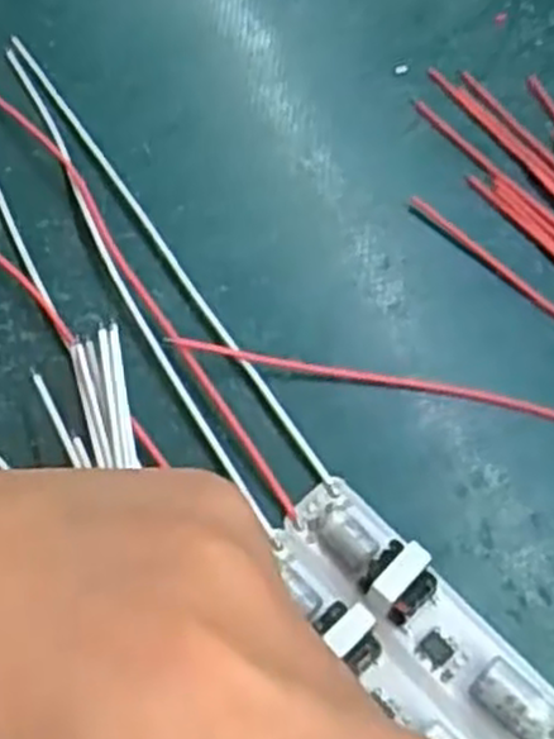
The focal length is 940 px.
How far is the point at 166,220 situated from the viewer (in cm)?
21.4

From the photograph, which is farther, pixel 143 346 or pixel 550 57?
pixel 550 57

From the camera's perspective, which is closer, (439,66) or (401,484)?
(401,484)

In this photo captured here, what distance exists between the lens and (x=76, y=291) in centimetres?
20.3

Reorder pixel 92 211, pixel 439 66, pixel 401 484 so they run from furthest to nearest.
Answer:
pixel 439 66 > pixel 92 211 > pixel 401 484

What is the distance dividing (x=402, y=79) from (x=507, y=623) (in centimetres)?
12.8

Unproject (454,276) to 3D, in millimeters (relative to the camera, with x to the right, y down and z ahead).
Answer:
(39, -21, 210)

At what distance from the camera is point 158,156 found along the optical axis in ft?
0.718

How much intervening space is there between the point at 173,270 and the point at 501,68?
3.85 inches

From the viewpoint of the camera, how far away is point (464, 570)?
0.183 metres

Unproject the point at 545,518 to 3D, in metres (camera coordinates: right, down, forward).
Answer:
(0.050, 0.027, 0.188)

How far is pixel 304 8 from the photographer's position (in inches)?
9.51

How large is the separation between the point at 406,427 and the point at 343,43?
105mm

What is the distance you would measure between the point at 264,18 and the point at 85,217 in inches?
2.99

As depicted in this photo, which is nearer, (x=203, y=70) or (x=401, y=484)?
(x=401, y=484)

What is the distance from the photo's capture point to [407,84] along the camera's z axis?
230 mm

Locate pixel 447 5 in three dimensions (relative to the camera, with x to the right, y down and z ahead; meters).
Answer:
(0.045, -0.095, 0.242)

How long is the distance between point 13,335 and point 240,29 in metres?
0.100

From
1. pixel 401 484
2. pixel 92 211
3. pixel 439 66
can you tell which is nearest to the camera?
pixel 401 484

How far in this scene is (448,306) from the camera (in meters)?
0.207

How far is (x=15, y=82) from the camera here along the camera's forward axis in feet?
0.755

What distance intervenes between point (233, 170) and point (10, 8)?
3.28 inches

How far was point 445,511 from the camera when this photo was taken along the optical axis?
0.187 m
